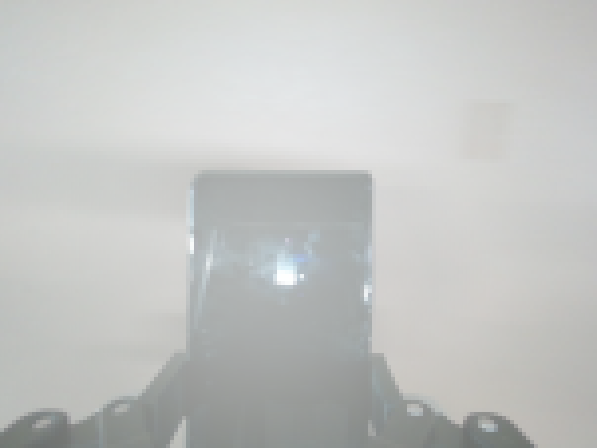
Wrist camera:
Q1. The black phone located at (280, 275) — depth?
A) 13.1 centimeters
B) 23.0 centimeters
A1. A) 13.1 centimeters

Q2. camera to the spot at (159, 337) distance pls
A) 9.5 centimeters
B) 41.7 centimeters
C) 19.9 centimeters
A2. C) 19.9 centimeters

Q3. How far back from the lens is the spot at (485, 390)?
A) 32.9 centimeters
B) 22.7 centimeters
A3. B) 22.7 centimeters

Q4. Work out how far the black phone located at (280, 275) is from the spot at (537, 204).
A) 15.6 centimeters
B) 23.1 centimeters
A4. A) 15.6 centimeters

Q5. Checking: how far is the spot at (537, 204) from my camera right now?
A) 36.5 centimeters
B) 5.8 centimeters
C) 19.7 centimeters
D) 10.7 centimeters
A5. C) 19.7 centimeters

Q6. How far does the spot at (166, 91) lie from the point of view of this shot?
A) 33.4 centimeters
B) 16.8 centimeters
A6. B) 16.8 centimeters

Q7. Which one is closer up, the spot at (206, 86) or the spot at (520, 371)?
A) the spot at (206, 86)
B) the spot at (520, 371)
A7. A) the spot at (206, 86)

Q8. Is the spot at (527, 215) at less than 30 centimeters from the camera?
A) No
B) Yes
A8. B) Yes

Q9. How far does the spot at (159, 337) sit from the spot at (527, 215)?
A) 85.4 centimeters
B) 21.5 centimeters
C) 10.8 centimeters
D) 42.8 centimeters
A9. B) 21.5 centimeters

